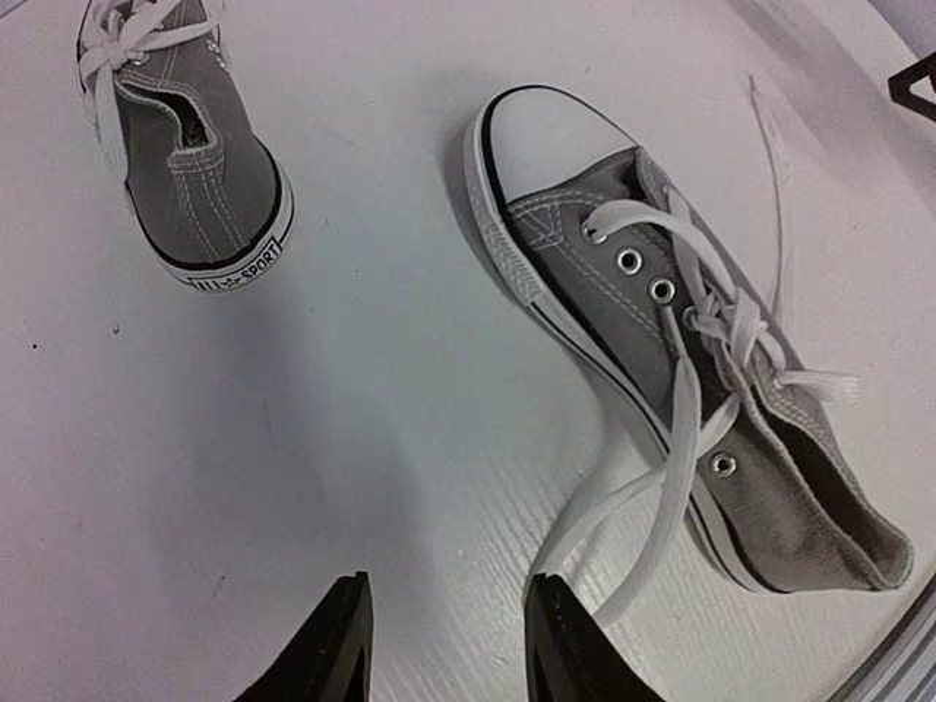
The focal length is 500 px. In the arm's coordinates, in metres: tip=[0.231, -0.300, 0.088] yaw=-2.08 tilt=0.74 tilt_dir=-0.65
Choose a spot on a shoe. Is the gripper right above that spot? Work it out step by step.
Shoe: pixel (209, 193)
Spot straight below the gripper: (428, 545)
Error right in the picture ≈ -0.075 m
Error up in the picture ≈ 0.108 m
Picture right, in the arm's axes = (cos(yaw), sin(yaw)) = (cos(-2.08), sin(-2.08)) = (-0.487, -0.873)
Picture up, in the arm's axes = (-sin(yaw), cos(yaw)) = (0.873, -0.487)
Move = error right * picture right + error up * picture up = -0.075 * (-0.487, -0.873) + 0.108 * (0.873, -0.487) = (0.131, 0.013) m
Target = tip + move = (0.231, -0.300) + (0.131, 0.013) = (0.362, -0.287) m
Length of the move = sqrt(0.131^2 + 0.013^2) = 0.132 m
Lined up (within 0.02 m)? 0.132 >= 0.02, so no
